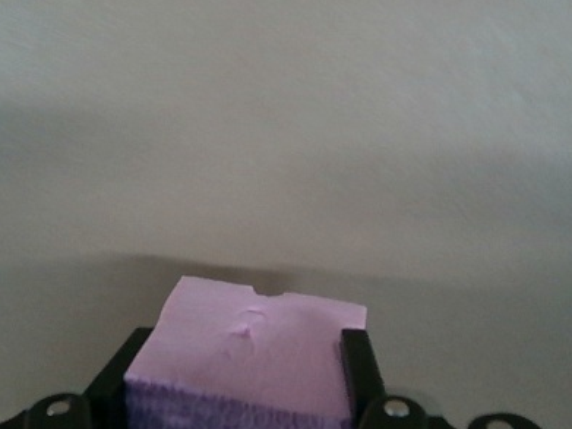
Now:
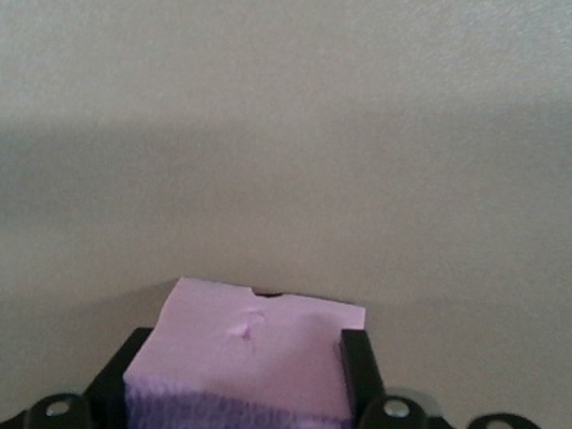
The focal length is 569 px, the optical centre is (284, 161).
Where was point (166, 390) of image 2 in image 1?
moved
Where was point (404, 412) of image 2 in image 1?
on the gripper
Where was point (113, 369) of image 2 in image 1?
on the gripper
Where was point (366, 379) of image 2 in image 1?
on the gripper
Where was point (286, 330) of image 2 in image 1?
moved
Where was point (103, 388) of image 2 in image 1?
on the gripper
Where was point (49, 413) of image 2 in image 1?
on the gripper
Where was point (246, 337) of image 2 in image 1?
moved
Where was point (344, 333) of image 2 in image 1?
on the gripper
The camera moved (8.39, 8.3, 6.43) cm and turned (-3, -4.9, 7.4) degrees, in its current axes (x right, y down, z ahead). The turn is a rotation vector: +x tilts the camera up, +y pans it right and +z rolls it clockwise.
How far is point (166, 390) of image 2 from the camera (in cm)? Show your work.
Same point in image 1: it moved, so can't triangulate
Estimated depth ≈ 12.6 cm
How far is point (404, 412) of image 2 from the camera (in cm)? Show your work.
Same point in image 1: it moves with the camera, so can't triangulate
Estimated depth ≈ 11.4 cm
